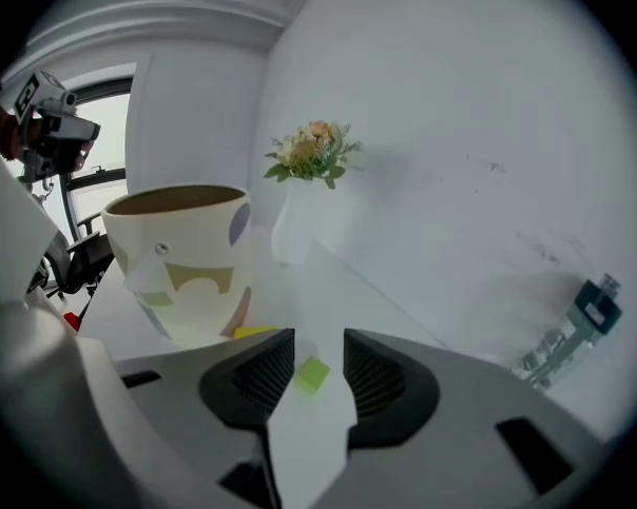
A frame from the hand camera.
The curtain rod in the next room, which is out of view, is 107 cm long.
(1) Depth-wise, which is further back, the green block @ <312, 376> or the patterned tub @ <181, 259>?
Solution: the green block
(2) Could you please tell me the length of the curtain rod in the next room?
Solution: 107 cm
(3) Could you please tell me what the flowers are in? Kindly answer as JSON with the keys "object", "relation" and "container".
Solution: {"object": "flowers", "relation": "in", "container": "white vase"}
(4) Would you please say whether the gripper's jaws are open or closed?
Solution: Open
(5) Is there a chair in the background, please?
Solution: Yes, there is.
